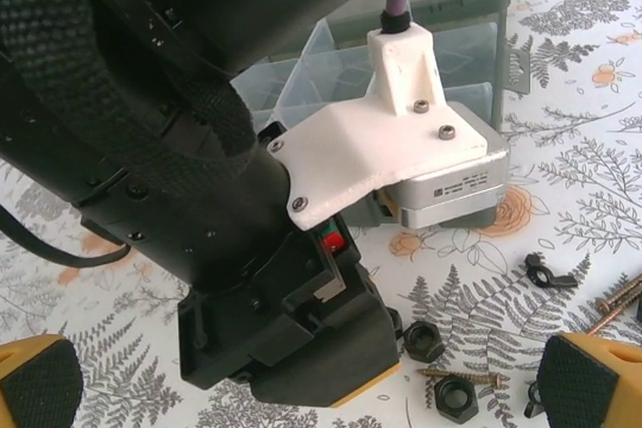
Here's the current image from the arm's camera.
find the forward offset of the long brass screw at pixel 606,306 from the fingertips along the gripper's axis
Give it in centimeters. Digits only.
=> 9.8
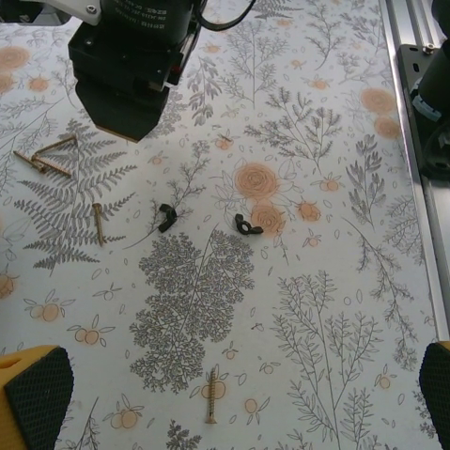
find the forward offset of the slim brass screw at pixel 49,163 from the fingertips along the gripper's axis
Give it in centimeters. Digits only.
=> 24.8
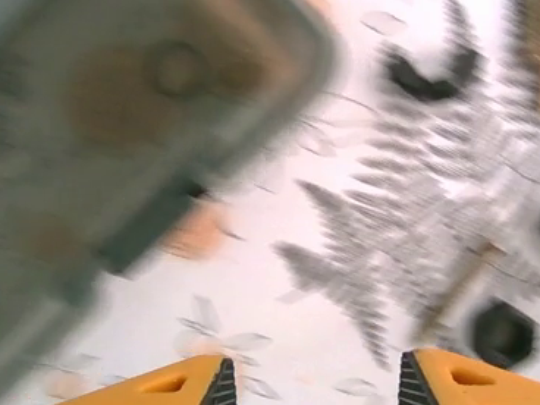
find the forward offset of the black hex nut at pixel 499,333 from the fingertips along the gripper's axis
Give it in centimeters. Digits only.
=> 6.3
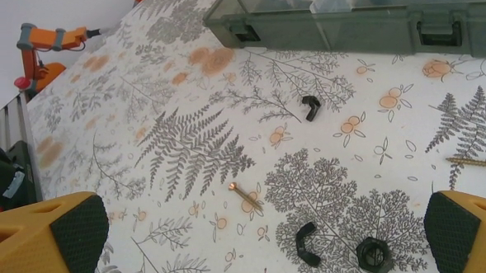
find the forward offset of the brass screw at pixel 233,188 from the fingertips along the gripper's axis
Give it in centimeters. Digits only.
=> 12.8
